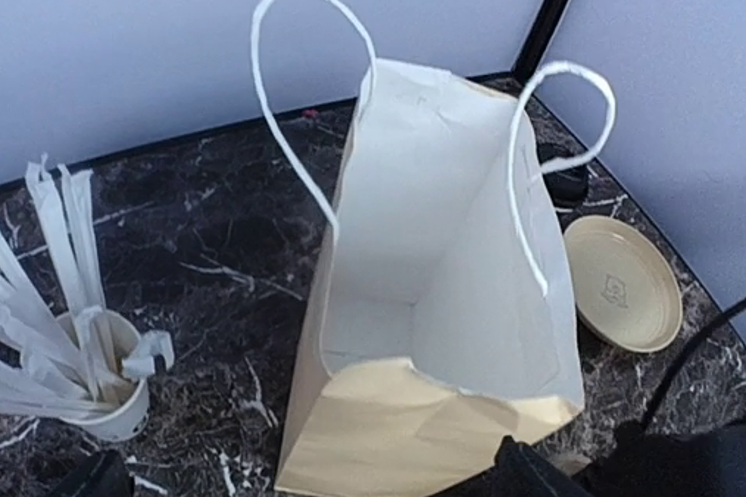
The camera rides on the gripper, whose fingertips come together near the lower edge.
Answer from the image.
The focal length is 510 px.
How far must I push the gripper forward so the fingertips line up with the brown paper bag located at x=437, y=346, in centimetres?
26.2 cm
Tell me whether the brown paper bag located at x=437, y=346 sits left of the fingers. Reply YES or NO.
NO
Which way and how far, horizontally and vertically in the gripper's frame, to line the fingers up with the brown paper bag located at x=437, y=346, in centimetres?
right 11.2 cm and down 18.0 cm
